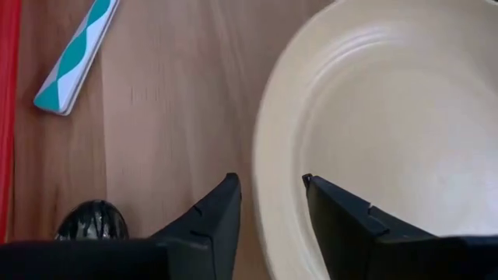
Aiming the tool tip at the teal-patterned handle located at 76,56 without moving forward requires 108 mm left and 51 mm up.
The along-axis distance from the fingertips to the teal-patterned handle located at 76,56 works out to 50 mm.
